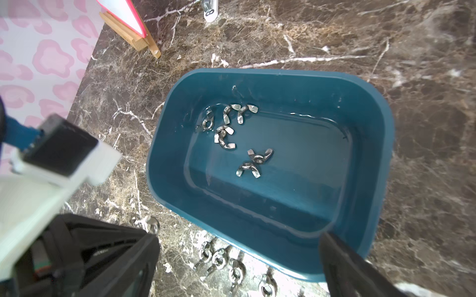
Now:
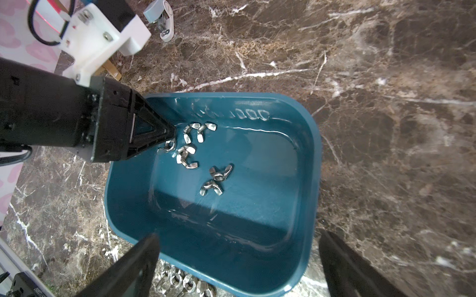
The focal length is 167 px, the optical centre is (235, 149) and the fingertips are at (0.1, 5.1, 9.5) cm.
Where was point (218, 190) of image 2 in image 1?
[256, 172]
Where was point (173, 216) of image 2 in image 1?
[206, 194]
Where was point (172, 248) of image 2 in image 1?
[208, 219]
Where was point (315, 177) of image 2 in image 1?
[383, 166]
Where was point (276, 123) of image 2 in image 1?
[327, 109]
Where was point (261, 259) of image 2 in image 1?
[297, 244]
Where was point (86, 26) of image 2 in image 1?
out of view
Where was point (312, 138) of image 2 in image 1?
[383, 123]
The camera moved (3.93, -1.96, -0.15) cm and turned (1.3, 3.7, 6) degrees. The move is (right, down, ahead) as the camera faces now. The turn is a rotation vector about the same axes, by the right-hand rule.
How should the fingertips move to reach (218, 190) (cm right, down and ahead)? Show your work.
Match in image 1: (256, 172)
Lens distortion: small
Corrected for the turn = (256, 172) rotated by (-1.3, -3.7, -6) degrees = (248, 174)
Disparity in x = 248 − 218 = 30 px
Pixels from centre = 248 − 235 = 13 px
Depth = (focal length × move right − pixels from centre × move ahead) ÷ disparity = (167 × 3.93 − 13 × (-0.15)) ÷ 30 = (656.31 − (-1.95)) ÷ 30 = 658.26 ÷ 30 = 21.9 cm
Right of the camera ≈ -2.3 cm
Down from the camera ≈ 5.1 cm
Offset = (right, down, depth) − fingertips = (-2.3, 5.1, 21.9) − (0.1, 5.1, 9.5) = (-2.4, 0.0, 12.4) cm
Would the fingertips close on that exact spot? no
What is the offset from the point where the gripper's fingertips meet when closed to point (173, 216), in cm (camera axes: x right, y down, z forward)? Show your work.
Match in image 1: (206, 194)
Lens distortion: small
Corrected for the turn = (206, 194) rotated by (-1.3, -3.7, -6) degrees = (200, 202)
Disparity in x = 200 − 173 = 27 px
Pixels from centre = 200 − 235 = -35 px
Depth = (focal length × move right − pixels from centre × move ahead) ÷ disparity = (167 × 3.93 − (-35) × (-0.15)) ÷ 27 = (656.31 − 5.25) ÷ 27 = 651.06 ÷ 27 = 24.1 cm
Right of the camera ≈ -9.0 cm
Down from the camera ≈ 9.1 cm
Offset = (right, down, depth) − fingertips = (-9.0, 9.1, 24.1) − (0.1, 5.1, 9.5) = (-9.1, 4.0, 14.6) cm
Would the fingertips close on that exact spot? no
